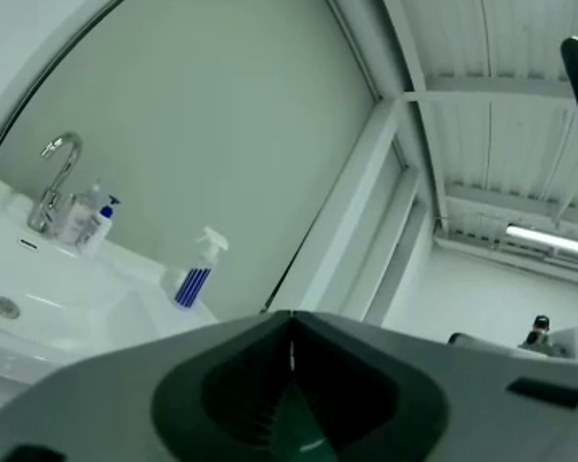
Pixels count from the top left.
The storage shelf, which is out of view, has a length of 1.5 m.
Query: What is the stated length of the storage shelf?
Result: 1.5 m
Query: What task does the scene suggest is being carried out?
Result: The task appears to involve handling or cleaning items at a washbasin.
Query: What's the camera depth reading for the spot at (503,161)? Report lengths in meters. Tell me briefly.
Result: Around 1.94 meters.
Query: Can you tell how far the spot at (198,214) is from the camera? Report lengths in meters. Tell me briefly.
Result: Around 1.01 meters.
Query: The spray bottle near (195,266) is how far from the camera? Report lengths in meters. Tell me briefly.
Result: About 0.68 meters from the camera.
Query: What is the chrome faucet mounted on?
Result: The chrome faucet is mounted on the white sink.
Query: If I drew a straight line from the spot at (448,7) to the spot at (382,234), how long would it be? Report lengths in meters. Answer in a sentence.
Result: That's roughly 1.96 meters.
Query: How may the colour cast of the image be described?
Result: Slightly greenish
